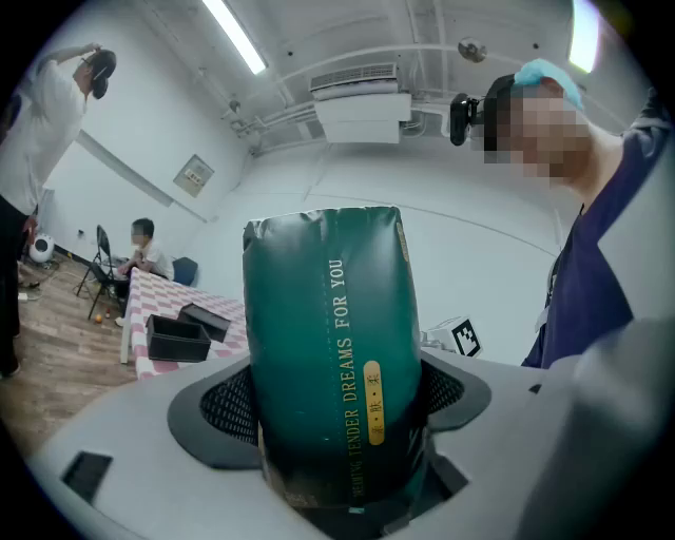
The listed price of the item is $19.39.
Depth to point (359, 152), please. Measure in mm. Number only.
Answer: 1288
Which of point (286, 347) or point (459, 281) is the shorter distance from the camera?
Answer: point (286, 347)
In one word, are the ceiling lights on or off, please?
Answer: On
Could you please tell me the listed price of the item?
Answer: The listed price of the item is $19.39.
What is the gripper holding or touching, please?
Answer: A green plastic-wrapped packet
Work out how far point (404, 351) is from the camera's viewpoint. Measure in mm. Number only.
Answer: 72
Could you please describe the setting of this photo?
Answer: It is an indoor room with white walls, a wood-look floor and a table with a checkered cover.
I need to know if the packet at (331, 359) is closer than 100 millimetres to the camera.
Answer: yep
